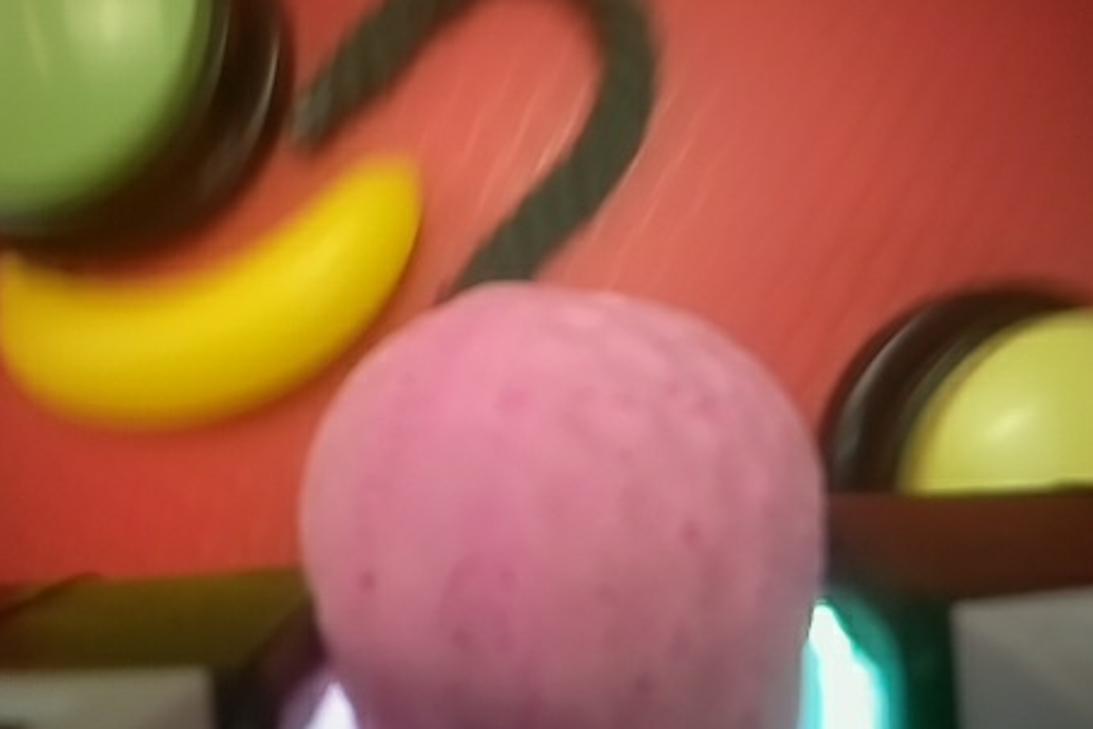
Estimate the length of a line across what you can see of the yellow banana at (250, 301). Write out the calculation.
Physical size ≈ 9.2 cm
Endpoints: (5, 367), (410, 258)
Size in pixels = √((410 - 5)² + (367 - 258)²) = 419 px
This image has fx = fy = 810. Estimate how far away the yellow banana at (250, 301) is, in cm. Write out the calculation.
Depth = focal length × physical size / size in pixels = 810 × 9.2 / 419 = 17.8 cm
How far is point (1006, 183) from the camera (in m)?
0.20
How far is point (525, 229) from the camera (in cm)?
18.3
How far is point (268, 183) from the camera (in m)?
0.18
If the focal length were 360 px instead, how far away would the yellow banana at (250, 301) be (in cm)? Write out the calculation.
Depth = focal length × physical size / size in pixels = 360 × 9.2 / 419 = 7.9 cm
